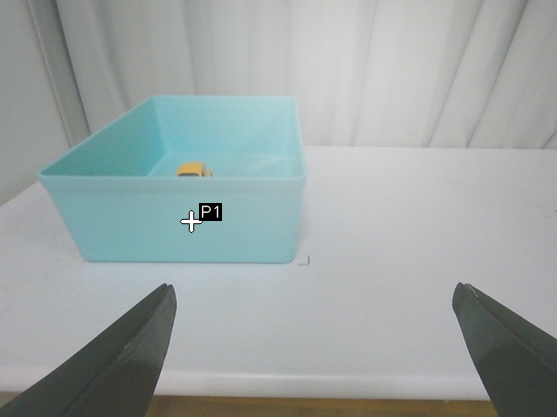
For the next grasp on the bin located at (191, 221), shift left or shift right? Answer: left
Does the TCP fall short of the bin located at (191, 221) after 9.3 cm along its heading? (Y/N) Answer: Y
